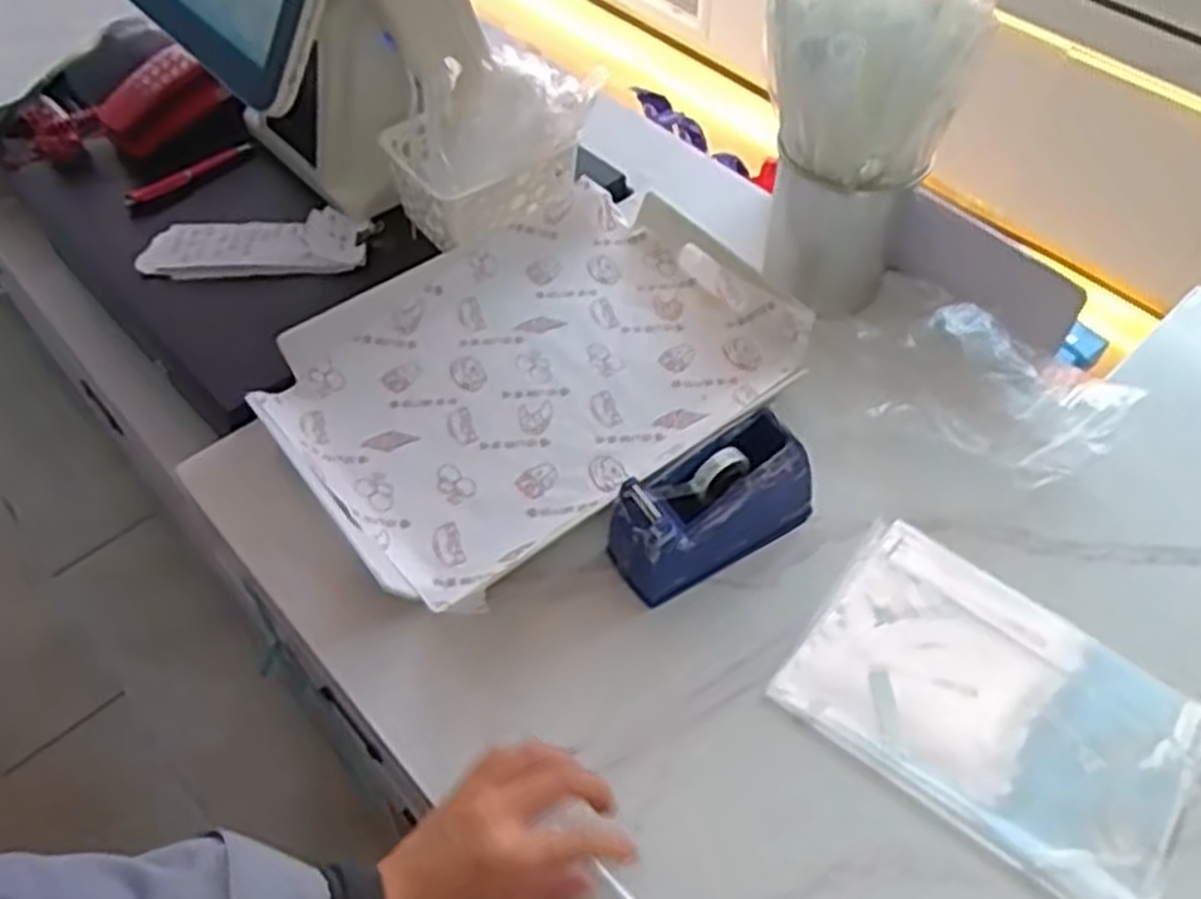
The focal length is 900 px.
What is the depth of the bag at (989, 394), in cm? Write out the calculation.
Endpoints: (883, 285), (1139, 401)
Actual span ~ 20.9 cm
Apparent span = sqrt((1139 - 883)**2 + (401 - 285)**2) = 281 px
Depth = focal length * actual span / apparent span = 900 * 20.9 / 281 = 66.9 cm
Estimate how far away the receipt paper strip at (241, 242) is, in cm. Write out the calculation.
Endpoints: (137, 255), (367, 246)
Actual span ~ 19.8 cm
Apparent span = sqrt((367 - 137)**2 + (255 - 246)**2) = 230 px
Depth = focal length * actual span / apparent span = 900 * 19.8 / 230 = 77.5 cm
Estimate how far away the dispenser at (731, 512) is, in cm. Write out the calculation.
Endpoints: (611, 559), (805, 450)
Actual span ~ 14.8 cm
Apparent span = sqrt((805 - 611)**2 + (559 - 450)**2) = 223 px
Depth = focal length * actual span / apparent span = 900 * 14.8 / 223 = 59.7 cm
